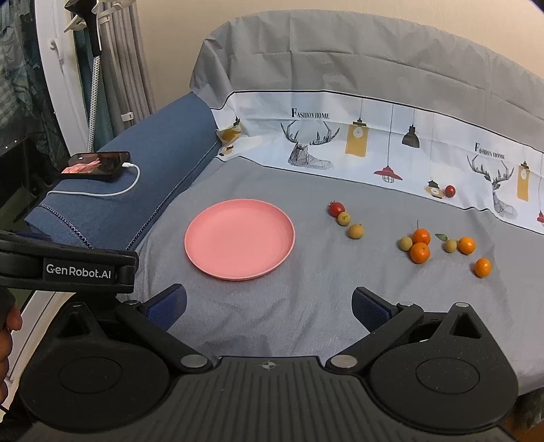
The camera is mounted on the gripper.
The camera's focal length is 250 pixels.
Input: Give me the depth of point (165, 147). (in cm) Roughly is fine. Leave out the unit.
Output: 51
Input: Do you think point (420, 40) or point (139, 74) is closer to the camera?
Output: point (420, 40)
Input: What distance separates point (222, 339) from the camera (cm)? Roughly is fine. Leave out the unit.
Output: 34
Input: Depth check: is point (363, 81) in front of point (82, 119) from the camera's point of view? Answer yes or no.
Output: Yes.
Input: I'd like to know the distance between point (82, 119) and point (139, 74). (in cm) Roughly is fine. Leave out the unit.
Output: 33
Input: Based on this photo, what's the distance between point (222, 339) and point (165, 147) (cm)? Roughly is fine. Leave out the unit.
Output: 41
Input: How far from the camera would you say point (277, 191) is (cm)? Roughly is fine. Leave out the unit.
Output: 58
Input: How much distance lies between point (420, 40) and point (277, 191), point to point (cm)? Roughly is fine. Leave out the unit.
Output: 63
